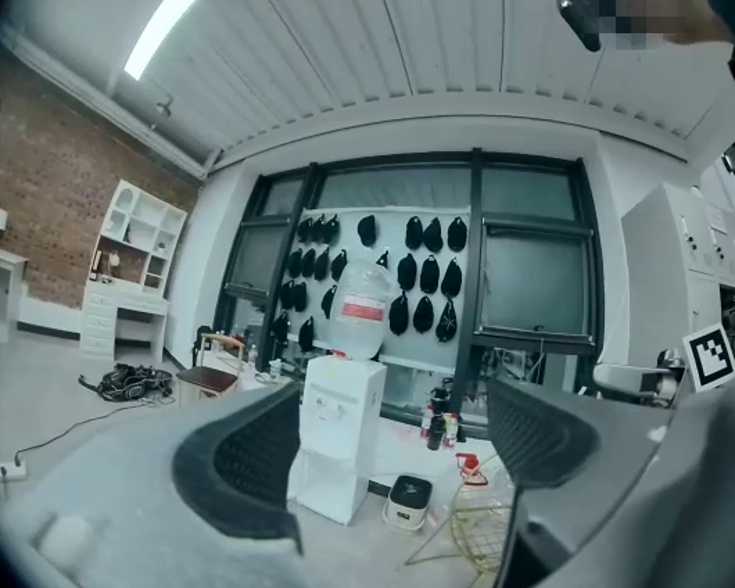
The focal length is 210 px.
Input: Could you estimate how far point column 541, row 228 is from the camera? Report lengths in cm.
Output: The depth is 113.0 cm.
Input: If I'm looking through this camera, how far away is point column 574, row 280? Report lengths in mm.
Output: I'd say 1044 mm.
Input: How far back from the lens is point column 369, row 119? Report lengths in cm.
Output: Its depth is about 151.1 cm.
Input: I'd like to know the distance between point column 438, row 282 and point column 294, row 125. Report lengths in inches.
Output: 86.8 in
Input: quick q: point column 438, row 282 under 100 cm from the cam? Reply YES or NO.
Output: NO
